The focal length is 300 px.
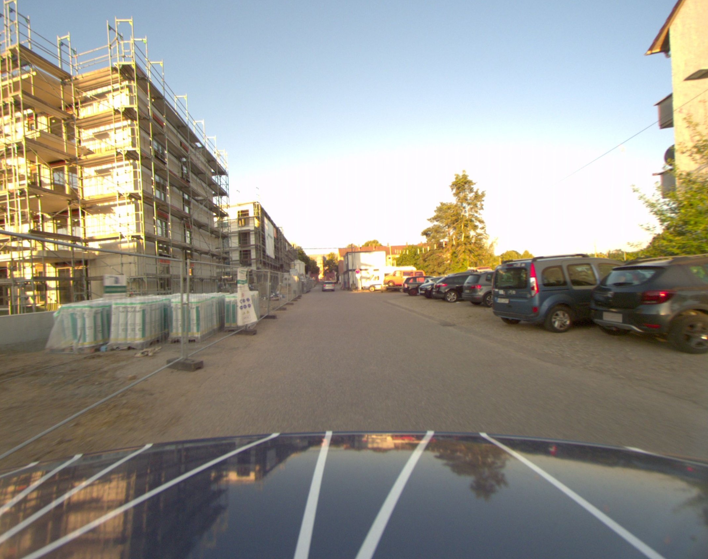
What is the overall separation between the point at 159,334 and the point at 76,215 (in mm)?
13766

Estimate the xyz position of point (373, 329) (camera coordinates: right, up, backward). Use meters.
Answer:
(0.60, -1.62, -9.85)

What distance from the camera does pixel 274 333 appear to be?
9.52m

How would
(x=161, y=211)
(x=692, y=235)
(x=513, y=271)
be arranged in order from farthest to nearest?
1. (x=161, y=211)
2. (x=692, y=235)
3. (x=513, y=271)

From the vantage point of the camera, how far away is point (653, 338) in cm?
558

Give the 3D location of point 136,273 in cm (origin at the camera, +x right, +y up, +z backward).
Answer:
(-1125, 31, -1459)

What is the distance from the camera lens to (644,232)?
33.9 ft

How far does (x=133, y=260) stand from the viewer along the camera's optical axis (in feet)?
48.1

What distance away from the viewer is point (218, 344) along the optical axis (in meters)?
7.87

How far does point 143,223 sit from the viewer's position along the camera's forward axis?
15.4 meters

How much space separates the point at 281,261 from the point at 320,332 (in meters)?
52.9

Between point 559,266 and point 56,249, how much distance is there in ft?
76.4

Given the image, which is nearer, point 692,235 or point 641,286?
point 641,286

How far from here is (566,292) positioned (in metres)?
7.48

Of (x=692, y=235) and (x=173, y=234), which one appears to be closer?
(x=692, y=235)

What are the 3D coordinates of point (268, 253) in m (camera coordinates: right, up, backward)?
(-13.48, 4.06, -45.69)

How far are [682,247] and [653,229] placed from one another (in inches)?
33.9

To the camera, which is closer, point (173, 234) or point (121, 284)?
point (121, 284)

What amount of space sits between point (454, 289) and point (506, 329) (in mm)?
7778

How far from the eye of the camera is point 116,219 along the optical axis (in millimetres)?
14784

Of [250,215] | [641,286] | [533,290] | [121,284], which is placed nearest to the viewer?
[641,286]

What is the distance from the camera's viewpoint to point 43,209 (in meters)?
14.5

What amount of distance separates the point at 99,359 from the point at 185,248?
1376 centimetres
